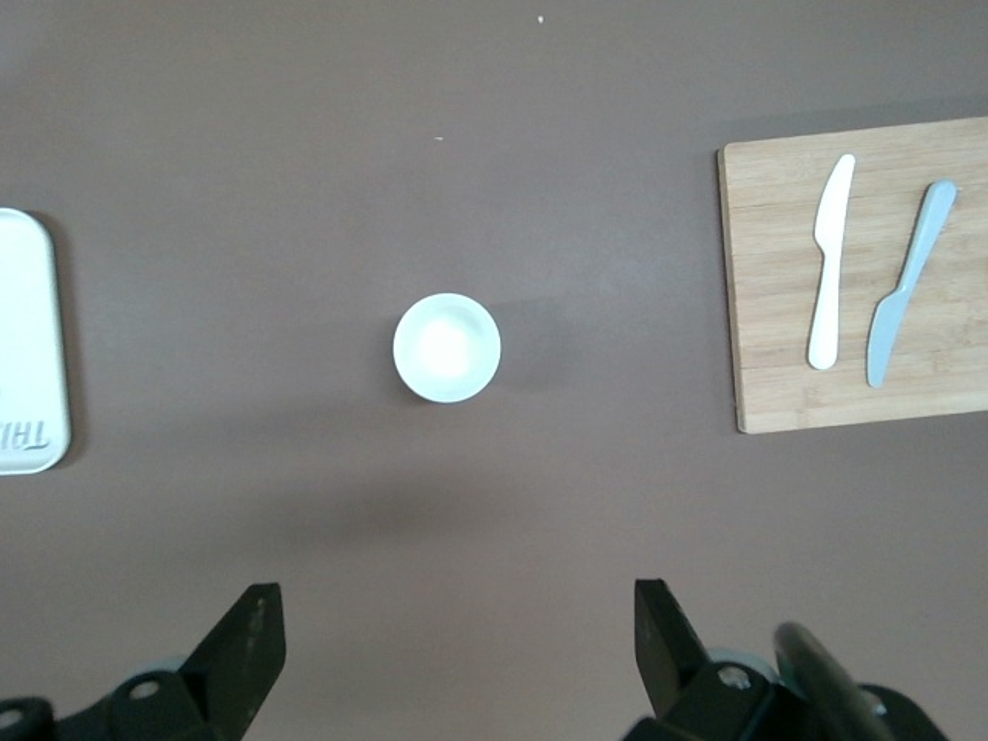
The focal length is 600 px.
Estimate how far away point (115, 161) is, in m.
0.49
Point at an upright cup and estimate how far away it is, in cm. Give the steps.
Position in the image: (445, 348)
Endpoints: (408, 387), (486, 309)
Apparent size = √((486 - 408)² + (387 - 309)²) = 110 px
True size ≈ 7.8 cm
Depth = focal length · true size / apparent size = 600 · 7.8 / 110 = 42.5 cm
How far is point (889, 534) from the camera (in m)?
0.51
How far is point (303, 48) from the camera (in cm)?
48.5
